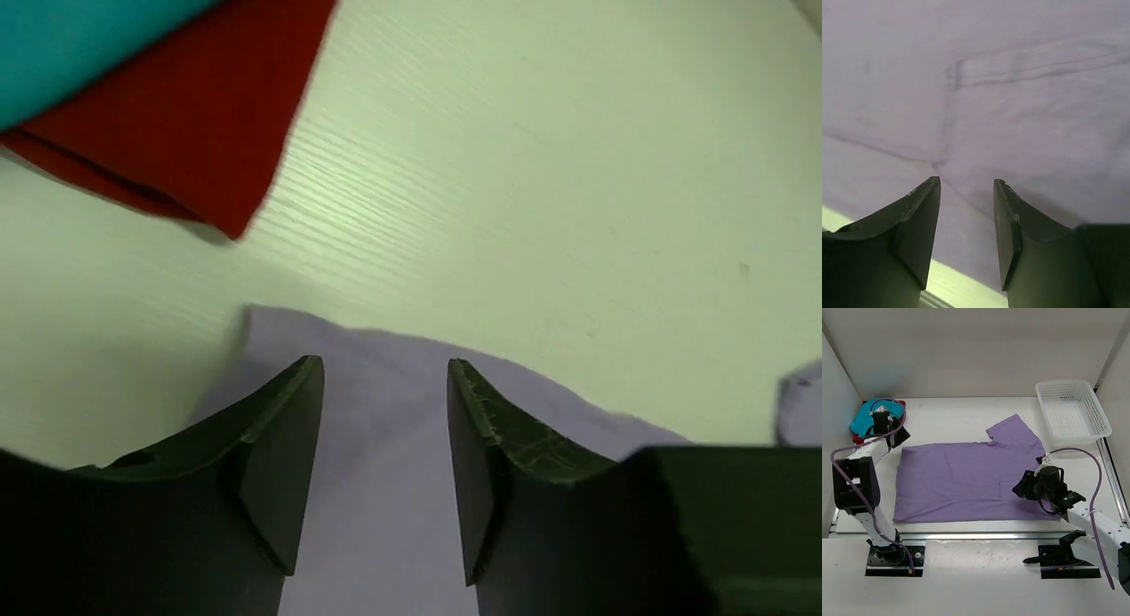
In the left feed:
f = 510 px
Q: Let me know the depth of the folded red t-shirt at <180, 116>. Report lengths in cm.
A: roughly 17.1 centimetres
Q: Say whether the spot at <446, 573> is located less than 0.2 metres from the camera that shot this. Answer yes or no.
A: no
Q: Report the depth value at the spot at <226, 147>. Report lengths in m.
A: roughly 0.179 metres
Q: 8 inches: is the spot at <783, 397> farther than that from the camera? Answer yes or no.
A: yes
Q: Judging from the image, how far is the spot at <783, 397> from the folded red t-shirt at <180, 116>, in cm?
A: roughly 43.5 centimetres
